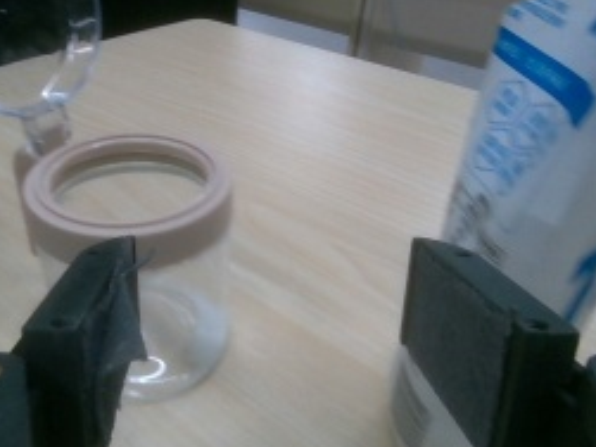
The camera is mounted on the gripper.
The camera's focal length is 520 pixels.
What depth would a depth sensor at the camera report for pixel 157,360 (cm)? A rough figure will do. 21cm
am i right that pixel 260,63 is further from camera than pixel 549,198 yes
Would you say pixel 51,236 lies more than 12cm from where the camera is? yes
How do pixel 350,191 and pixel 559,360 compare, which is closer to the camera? pixel 559,360
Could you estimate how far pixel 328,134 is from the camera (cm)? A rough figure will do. 46cm
